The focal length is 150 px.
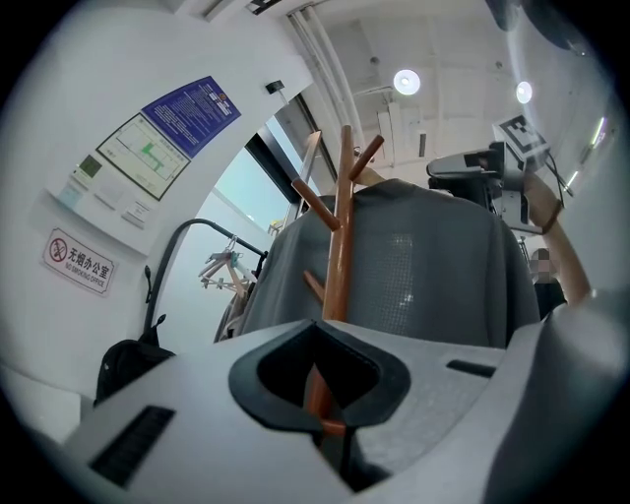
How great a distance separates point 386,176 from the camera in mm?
4267

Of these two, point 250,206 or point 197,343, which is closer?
point 197,343

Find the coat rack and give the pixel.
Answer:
(340, 246)

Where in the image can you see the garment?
(423,266)

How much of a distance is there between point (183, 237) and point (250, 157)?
1.09 metres

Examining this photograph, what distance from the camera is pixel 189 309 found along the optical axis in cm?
63.9

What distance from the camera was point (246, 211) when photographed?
3.800 ft

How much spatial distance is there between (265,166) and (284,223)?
638mm

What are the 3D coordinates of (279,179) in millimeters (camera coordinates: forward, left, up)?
(1504, 375, 750)

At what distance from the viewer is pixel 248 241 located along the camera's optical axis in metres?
1.15

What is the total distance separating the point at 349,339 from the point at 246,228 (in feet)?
4.01

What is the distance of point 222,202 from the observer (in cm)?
93.8

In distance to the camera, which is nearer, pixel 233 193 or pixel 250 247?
pixel 250 247

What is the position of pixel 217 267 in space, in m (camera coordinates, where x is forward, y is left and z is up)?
(0.600, 0.435, -0.083)

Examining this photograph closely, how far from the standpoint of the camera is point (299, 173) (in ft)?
6.49

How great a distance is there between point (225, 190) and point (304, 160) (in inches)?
61.30

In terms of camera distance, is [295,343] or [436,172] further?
[436,172]

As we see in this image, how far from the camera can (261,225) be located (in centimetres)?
131.9

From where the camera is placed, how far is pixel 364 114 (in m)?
2.61
